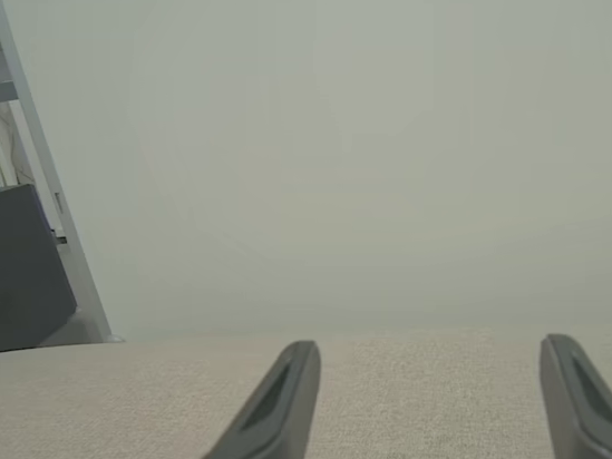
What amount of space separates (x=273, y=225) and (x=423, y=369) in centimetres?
49.5

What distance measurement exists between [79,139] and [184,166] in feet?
0.578

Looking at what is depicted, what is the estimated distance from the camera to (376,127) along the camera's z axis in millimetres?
799

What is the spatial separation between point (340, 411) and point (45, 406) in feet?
0.886

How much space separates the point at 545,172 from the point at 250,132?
1.407 feet

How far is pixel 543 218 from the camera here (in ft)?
2.445

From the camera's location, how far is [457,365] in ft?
1.415

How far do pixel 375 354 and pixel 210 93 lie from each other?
1.734ft

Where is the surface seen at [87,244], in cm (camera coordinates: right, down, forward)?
(-35.9, 3.1, 102.3)

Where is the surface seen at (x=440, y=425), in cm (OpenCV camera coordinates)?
(8.8, 13.1, 34.9)

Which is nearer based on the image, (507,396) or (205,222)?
(507,396)

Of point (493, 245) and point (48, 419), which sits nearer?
point (48, 419)

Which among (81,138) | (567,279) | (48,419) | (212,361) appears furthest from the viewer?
(81,138)

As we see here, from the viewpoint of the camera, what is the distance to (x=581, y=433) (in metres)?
0.072

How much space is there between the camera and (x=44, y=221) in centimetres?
202.6

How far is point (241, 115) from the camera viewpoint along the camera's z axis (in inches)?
34.01

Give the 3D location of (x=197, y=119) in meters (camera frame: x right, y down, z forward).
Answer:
(-0.153, -0.157, 0.890)

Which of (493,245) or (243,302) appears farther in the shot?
(243,302)

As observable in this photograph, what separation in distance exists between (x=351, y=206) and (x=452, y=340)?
0.377m

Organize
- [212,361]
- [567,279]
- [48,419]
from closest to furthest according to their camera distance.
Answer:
1. [48,419]
2. [212,361]
3. [567,279]

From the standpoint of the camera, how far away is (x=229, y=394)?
454 mm

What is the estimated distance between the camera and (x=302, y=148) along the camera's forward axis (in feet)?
2.773

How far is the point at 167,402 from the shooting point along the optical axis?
1.520ft
